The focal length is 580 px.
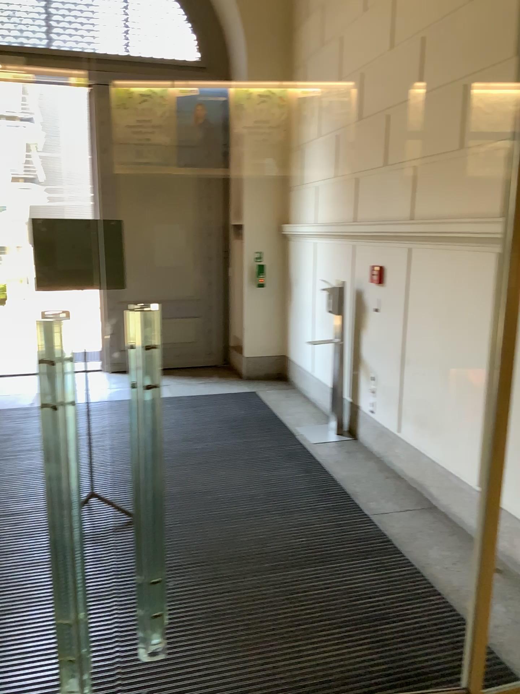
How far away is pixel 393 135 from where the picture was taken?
3.97m

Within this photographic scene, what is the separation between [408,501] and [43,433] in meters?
2.81

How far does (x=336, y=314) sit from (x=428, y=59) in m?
2.08

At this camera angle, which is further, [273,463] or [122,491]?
[273,463]

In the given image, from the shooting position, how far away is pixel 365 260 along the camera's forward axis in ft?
14.6

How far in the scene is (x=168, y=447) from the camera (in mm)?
4656

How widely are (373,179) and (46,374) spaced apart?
3.30 m

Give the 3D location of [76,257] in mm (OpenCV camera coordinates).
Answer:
(-1038, -464, 3266)

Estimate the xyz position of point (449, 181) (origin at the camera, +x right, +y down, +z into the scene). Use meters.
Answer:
(1.11, -0.92, 3.36)

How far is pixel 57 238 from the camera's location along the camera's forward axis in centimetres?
325

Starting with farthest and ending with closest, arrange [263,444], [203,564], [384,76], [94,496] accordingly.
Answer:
[263,444] > [384,76] > [94,496] > [203,564]

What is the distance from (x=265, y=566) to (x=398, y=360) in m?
1.74

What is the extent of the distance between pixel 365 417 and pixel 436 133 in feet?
7.15

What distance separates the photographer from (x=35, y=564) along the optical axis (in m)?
3.06

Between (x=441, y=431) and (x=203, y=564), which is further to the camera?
(x=441, y=431)

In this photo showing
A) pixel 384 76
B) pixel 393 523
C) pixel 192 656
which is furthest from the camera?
pixel 384 76

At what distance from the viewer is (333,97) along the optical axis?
193 inches

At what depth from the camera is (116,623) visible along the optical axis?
2613 mm

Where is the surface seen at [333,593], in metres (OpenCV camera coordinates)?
(0.37, 1.25, 2.84)

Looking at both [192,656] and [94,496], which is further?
[94,496]

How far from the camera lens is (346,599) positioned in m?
2.80

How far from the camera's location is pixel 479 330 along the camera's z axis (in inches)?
125

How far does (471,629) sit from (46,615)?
1.90 meters
